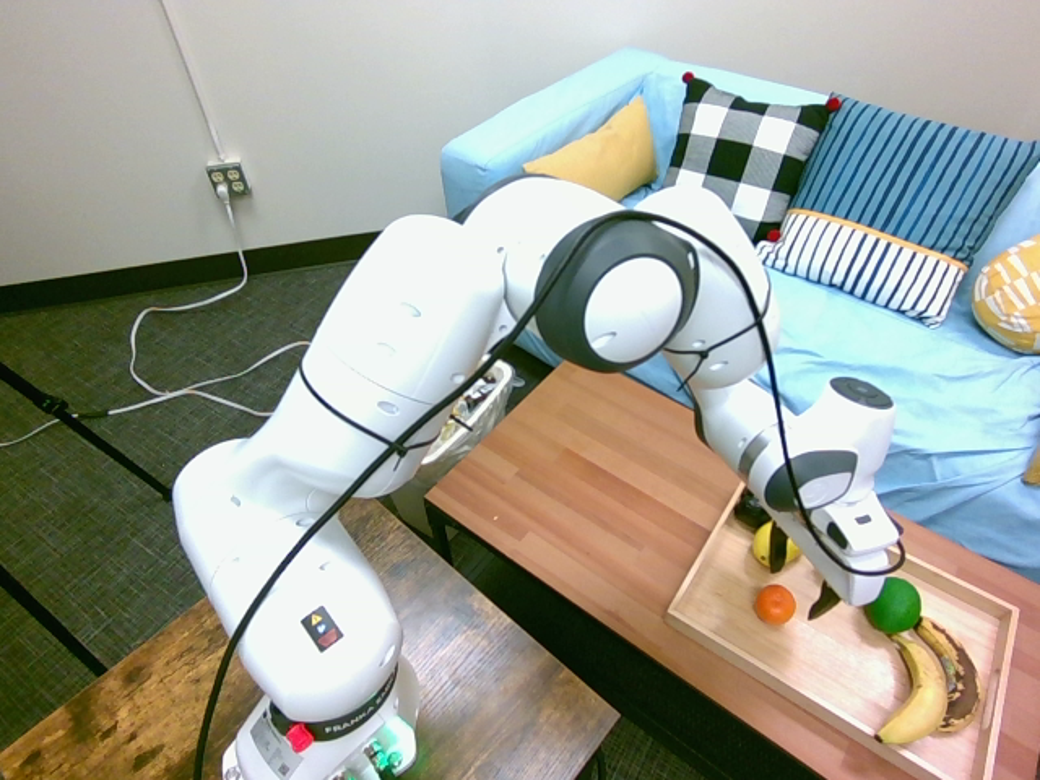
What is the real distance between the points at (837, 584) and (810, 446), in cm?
21.9
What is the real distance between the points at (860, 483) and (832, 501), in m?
0.065
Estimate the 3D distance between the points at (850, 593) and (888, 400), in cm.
23.5
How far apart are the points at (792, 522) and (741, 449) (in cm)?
20.5
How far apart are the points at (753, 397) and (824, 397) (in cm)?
7.6
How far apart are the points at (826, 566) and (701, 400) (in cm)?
27.7
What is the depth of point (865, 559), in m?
0.730
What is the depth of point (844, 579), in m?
0.761
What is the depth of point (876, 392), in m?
0.692
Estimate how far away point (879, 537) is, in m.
0.723
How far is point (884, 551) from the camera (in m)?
0.737
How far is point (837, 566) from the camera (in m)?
0.769
